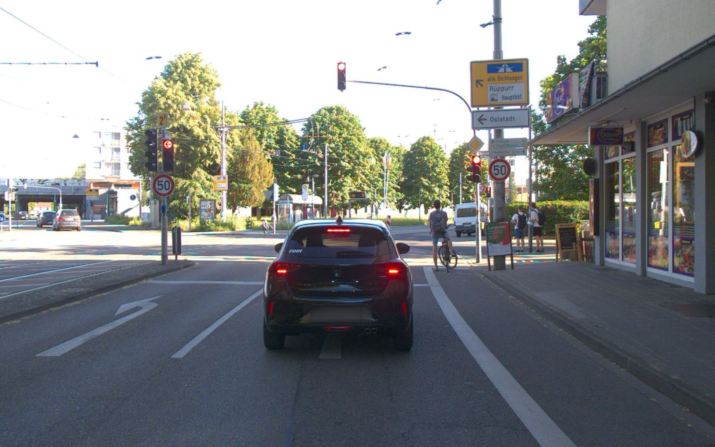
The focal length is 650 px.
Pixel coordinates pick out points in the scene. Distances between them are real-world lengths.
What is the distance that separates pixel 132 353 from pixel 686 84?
8.71 m

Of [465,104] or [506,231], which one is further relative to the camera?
[506,231]

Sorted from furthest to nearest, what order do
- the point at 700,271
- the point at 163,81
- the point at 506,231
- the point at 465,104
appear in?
the point at 163,81, the point at 506,231, the point at 465,104, the point at 700,271

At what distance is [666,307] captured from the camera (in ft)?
30.1

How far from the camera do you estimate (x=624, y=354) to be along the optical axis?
6878 mm

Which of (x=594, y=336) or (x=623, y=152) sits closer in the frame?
(x=594, y=336)

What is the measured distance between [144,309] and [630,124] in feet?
35.7

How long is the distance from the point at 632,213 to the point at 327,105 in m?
64.5

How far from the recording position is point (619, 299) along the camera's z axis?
33.6 feet

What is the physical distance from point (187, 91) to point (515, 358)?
55092 millimetres

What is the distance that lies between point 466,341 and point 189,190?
53757 millimetres

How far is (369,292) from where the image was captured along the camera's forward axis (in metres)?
6.93

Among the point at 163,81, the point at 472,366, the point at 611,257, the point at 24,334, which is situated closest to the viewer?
the point at 472,366

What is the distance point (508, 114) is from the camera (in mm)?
17395

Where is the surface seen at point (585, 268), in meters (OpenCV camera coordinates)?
(5.48, 1.03, 15.65)

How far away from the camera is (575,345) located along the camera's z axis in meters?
7.73

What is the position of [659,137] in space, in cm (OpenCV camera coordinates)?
(609, -166, 1306)

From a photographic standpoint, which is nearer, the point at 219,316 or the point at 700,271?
the point at 219,316

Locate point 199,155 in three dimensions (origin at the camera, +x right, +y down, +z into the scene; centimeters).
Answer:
(-1398, -578, 5785)

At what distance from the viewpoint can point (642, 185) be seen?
538 inches

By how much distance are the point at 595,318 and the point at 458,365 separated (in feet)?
9.58

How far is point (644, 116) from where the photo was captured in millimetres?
13335

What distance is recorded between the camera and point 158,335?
816 cm
